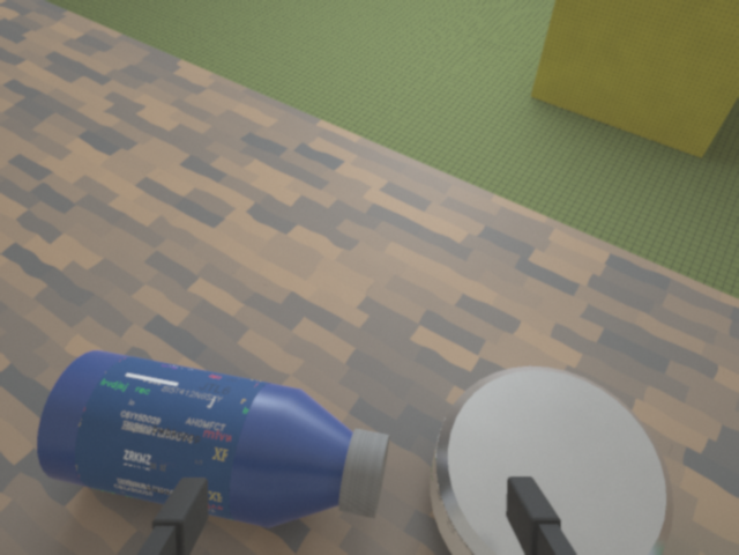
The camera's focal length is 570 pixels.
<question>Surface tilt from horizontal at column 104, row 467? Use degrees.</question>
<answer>around 57°</answer>
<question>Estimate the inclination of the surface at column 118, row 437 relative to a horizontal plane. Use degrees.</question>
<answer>around 30°</answer>
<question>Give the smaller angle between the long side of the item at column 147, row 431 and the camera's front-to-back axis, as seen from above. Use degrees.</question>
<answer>around 78°</answer>
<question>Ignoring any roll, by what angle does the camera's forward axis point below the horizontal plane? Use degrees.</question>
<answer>around 53°</answer>
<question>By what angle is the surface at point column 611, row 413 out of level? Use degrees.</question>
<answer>around 0°</answer>
